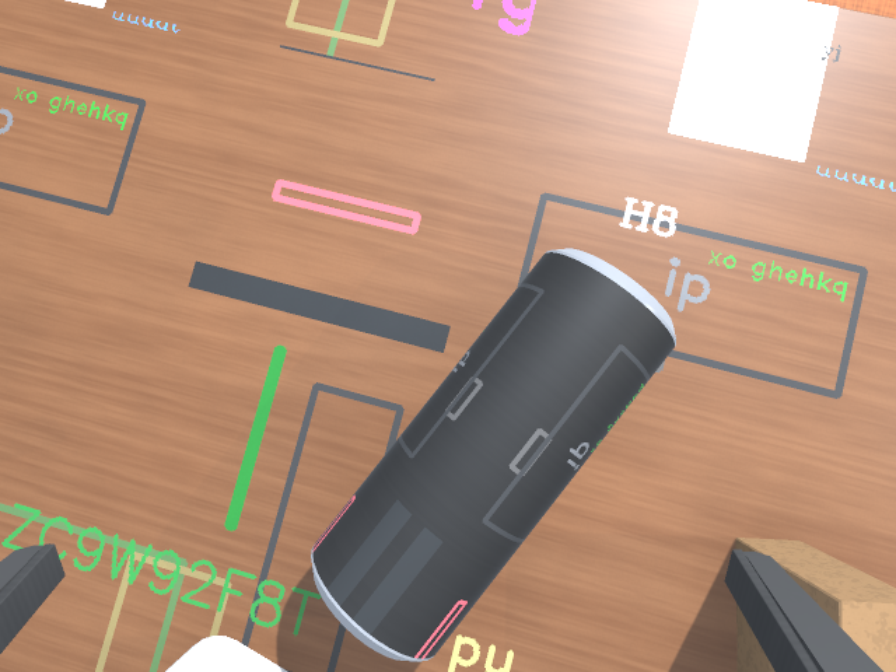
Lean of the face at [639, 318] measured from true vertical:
71°
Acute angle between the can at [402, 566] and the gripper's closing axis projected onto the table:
52°
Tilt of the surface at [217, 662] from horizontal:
90°
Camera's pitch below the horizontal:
84°
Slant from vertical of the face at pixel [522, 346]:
60°
